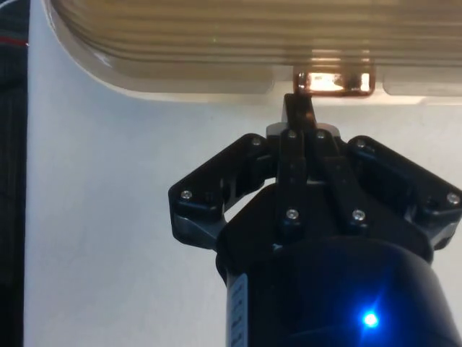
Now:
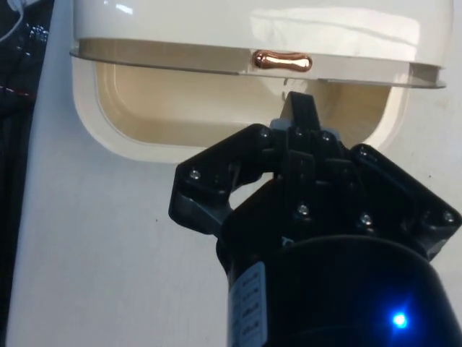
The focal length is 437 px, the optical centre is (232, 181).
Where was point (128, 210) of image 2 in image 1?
[155, 179]
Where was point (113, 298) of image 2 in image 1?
[144, 289]
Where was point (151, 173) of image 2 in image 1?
[181, 129]
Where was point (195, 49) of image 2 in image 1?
out of view
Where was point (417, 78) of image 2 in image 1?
out of view
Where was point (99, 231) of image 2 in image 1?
[120, 207]
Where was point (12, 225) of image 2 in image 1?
hidden
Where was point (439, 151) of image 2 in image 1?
out of view
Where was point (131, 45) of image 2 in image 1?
out of view
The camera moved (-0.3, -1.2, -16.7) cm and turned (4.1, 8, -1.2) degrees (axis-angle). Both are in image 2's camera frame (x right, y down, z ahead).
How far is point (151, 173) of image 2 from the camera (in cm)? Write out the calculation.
Same point in image 1: (181, 129)
Lens distortion: small
Without the rotation = (181, 129) rotated by (-4.1, -8, 1.2) degrees = (119, 158)
Parallax in x = 119 − 151 = -32 px
Pixels from centre = 119 − 232 = -113 px
Depth = (focal length × move right − pixels from centre × move ahead) ÷ parallax = (437 × (-0.3) − (-113) × (-16.7)) ÷ (-32) = (-131.1 − 1887.1) ÷ (-32) = -2018.2 ÷ (-32) = 63.1 cm
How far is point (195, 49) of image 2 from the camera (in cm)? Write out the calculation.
Same point in image 1: out of view, so can't triangulate
Estimated depth ≈ 32.0 cm
